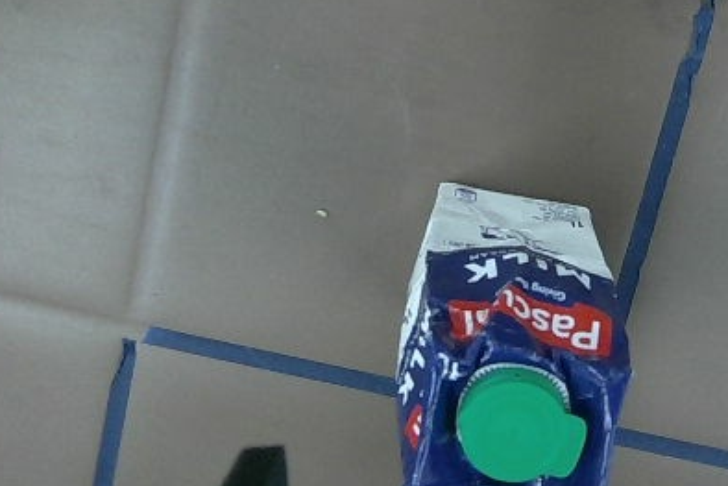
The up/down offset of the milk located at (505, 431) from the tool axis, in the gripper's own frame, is 1 inch down.
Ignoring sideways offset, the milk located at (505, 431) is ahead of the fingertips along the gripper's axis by 3 inches.
